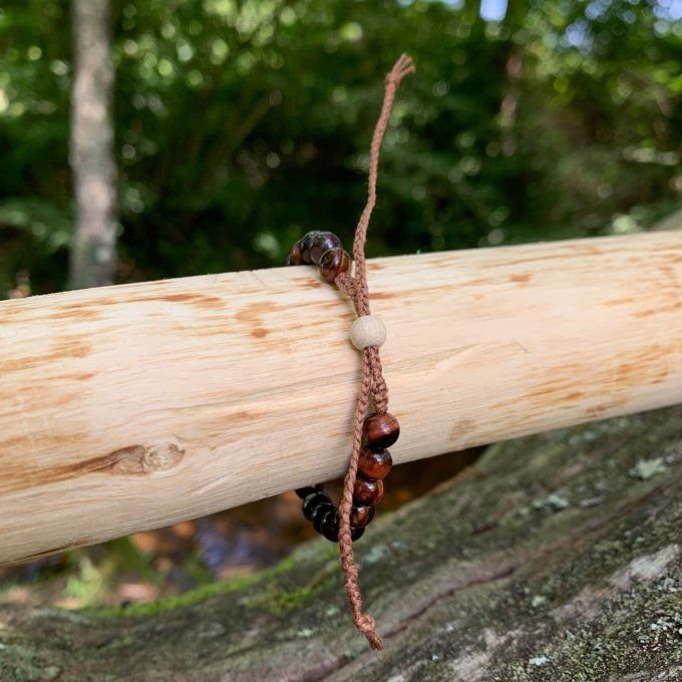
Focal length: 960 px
How wide does the brown cord measure? Tell me briefly.
Answer: Close to 0.4 cm.
Quick question, how long is the bead strand? Answer in a sentence.
Answer: I'd guess 6.8 cm.
Give me the range from the camera to the bracelet seen at 371,383. Tell me briefly.
Answer: About 20.5 cm.
Give the depth of the brown cord relative to the camera. Tell me briefly.
Answer: Looks like 20.4 cm.
